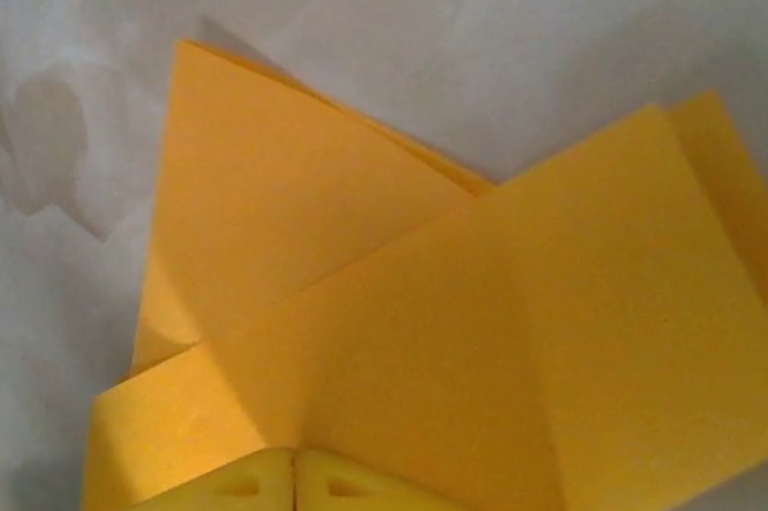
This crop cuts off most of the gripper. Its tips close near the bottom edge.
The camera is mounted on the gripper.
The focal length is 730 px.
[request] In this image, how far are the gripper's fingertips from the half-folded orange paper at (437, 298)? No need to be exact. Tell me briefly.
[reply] Around 36 mm to the half-folded orange paper at (437, 298).
